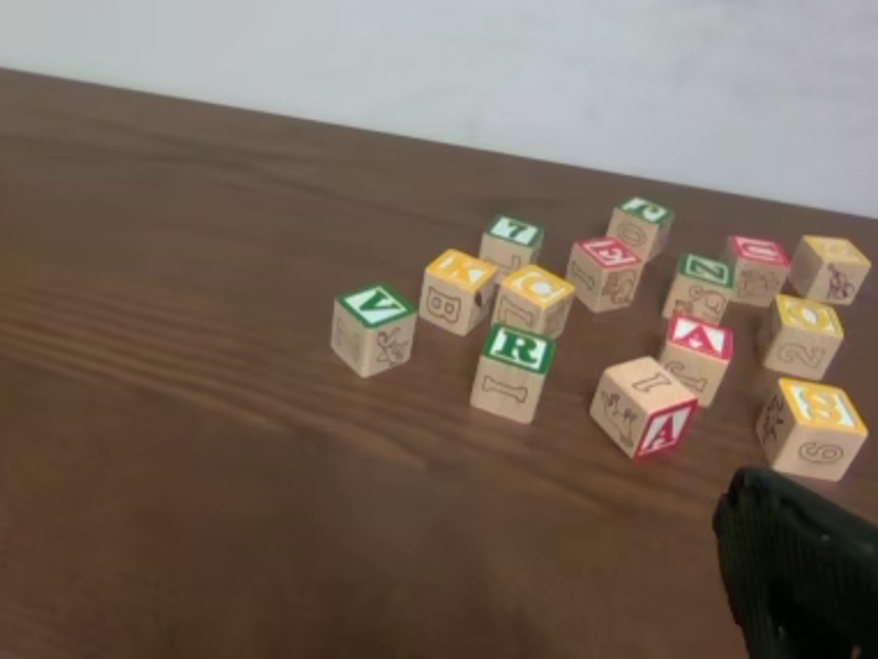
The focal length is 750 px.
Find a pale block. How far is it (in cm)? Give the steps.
Position in the image: (372, 339)
Edges: (334, 342), (415, 317)
Apparent size = √((415 − 334)² + (342 − 317)²) = 85 px
Actual size ≈ 4.2 cm
Distance from the camera = focal length × actual size ÷ apparent size = 750 × 4.2 ÷ 85 = 37.1 cm
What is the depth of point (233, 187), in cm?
52.5
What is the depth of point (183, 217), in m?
0.485
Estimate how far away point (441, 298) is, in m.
0.396
